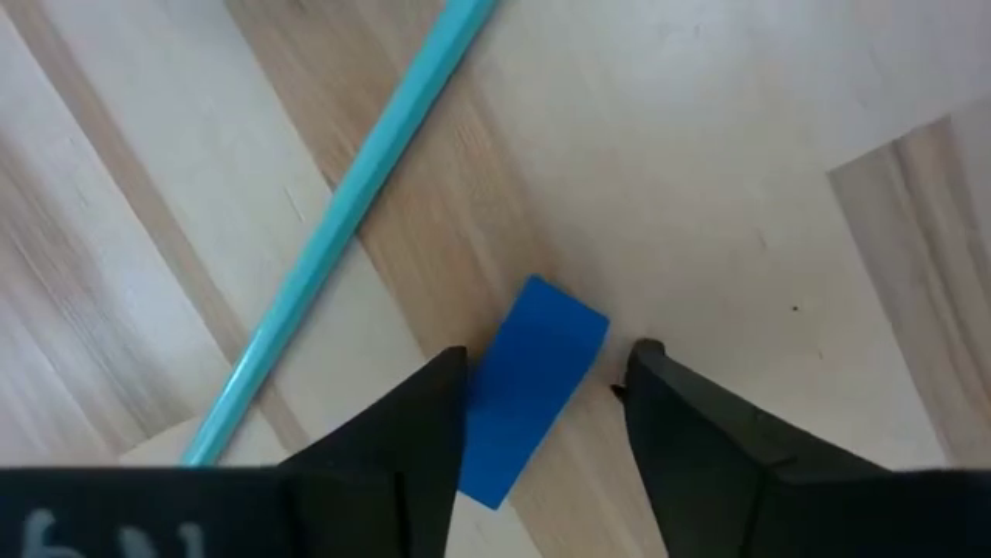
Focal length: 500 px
<question>Between the small blue eraser seen at (538, 358) and the teal pen seen at (380, 163), which would min() with key set to pixel x return, the teal pen seen at (380, 163) or the small blue eraser seen at (538, 358)?</question>
<answer>the teal pen</answer>
<question>Suppose a robot labels objects in order along a horizontal pass, and the teal pen seen at (380, 163) gets an earlier label than the small blue eraser seen at (538, 358). Did it start at the left or right?</question>
<answer>left</answer>
